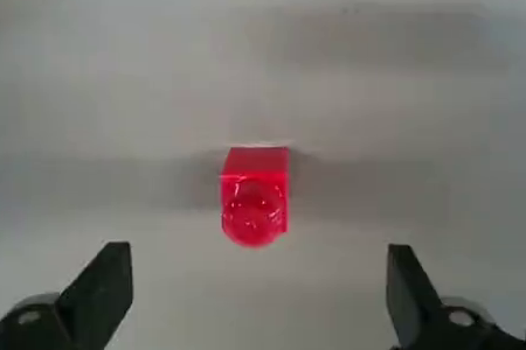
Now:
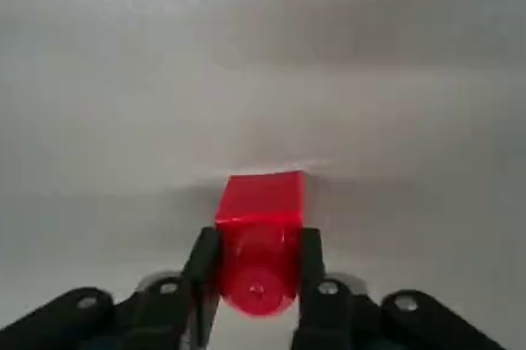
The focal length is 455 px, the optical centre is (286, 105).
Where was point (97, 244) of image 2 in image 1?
[112, 201]
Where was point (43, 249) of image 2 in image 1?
[67, 204]
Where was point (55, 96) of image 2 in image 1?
[84, 79]
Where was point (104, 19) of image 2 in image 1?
[127, 20]
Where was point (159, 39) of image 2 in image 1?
[170, 37]
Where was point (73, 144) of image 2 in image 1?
[96, 118]
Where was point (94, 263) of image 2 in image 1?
[108, 216]
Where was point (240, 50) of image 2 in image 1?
[233, 48]
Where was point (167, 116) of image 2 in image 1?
[174, 98]
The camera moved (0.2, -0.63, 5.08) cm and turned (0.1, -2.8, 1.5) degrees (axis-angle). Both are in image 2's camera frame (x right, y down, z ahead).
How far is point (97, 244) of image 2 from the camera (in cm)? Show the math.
Match in image 1: (112, 201)
Lens distortion: small
Without the rotation = (112, 201) rotated by (-0.1, 2.8, -1.5) degrees = (139, 204)
Shift in x = 139 − 97 = 42 px
Pixels from centre = 139 − 286 = -147 px
Depth = (focal length × move right − pixels from centre × move ahead) ÷ shift = (455 × 0.2 − (-147) × 5.08) ÷ 42 = (91 − (-746.76)) ÷ 42 = 837.76 ÷ 42 = 19.9 cm
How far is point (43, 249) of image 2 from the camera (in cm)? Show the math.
Match in image 1: (67, 204)
Lens distortion: small
Without the rotation = (67, 204) rotated by (-0.1, 2.8, -1.5) degrees = (96, 208)
Shift in x = 96 − 43 = 53 px
Pixels from centre = 96 − 286 = -190 px
Depth = (focal length × move right − pixels from centre × move ahead) ÷ shift = (455 × 0.2 − (-190) × 5.08) ÷ 53 = (91 − (-965.2)) ÷ 53 = 1056.2 ÷ 53 = 19.9 cm
